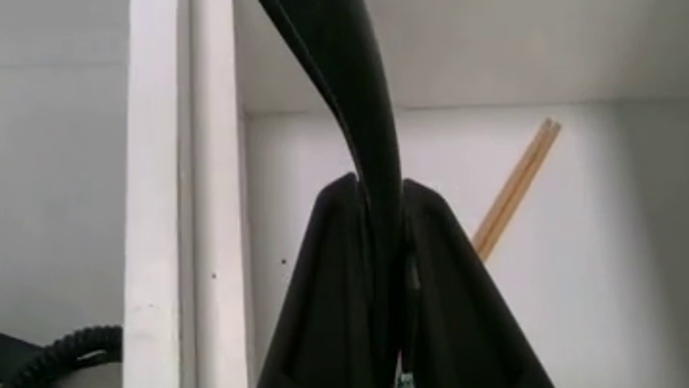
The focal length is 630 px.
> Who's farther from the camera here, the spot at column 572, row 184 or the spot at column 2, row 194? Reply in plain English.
Comparing how far the spot at column 572, row 184 and the spot at column 2, row 194 are from the camera, the farther is the spot at column 2, row 194.
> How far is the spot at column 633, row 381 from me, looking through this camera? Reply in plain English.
Seen from the camera, the spot at column 633, row 381 lies at a depth of 357 millimeters.
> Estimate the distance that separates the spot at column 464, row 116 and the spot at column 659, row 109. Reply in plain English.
As the crow flies, the spot at column 464, row 116 to the spot at column 659, row 109 is 129 millimeters.
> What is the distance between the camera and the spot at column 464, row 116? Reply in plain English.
The camera's distance to the spot at column 464, row 116 comes out to 411 millimeters.
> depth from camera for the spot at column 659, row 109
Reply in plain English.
The estimated depth of the spot at column 659, row 109 from the camera is 415 millimeters.
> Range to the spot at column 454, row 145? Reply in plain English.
From the look of it, the spot at column 454, row 145 is 404 millimeters from the camera.
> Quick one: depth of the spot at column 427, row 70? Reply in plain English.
The spot at column 427, row 70 is at a depth of 371 millimeters.
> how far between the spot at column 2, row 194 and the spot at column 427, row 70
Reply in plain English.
A string stretched from the spot at column 2, row 194 to the spot at column 427, row 70 would measure 578 millimeters.
